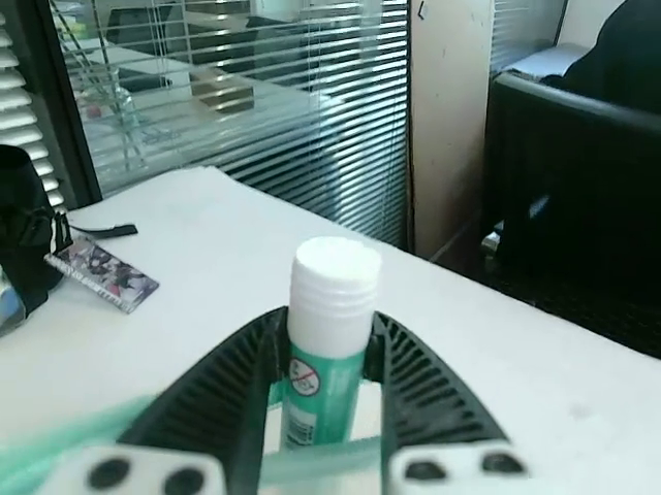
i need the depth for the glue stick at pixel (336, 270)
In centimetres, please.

~11.8 cm

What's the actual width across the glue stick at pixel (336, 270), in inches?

~0.8 in

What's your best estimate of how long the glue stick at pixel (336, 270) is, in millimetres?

~61 mm

